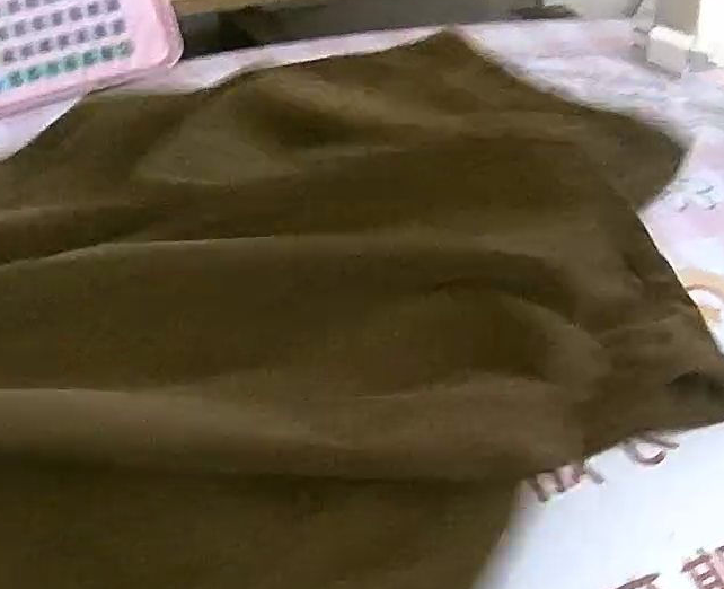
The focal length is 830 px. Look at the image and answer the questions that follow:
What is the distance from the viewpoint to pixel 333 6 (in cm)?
62.5

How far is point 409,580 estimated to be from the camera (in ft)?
0.748

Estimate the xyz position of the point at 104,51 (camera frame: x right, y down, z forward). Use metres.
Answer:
(-0.155, -0.161, 0.510)

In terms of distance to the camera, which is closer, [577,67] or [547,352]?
[547,352]

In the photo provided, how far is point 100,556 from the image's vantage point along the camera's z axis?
222mm

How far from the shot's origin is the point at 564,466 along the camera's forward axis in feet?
0.890

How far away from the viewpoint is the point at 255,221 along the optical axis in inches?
12.65

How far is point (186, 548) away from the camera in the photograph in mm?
227

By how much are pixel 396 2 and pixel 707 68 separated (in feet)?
0.808

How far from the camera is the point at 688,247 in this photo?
387 mm

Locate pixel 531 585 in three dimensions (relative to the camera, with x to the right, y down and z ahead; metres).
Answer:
(0.054, 0.083, 0.241)

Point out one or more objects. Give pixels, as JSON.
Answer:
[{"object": "olive-brown garment", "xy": [104, 411]}]

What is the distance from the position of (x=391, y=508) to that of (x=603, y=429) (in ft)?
0.287

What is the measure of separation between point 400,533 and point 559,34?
1.536 ft

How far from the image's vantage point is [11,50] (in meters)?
0.485

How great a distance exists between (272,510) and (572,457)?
10.4 cm
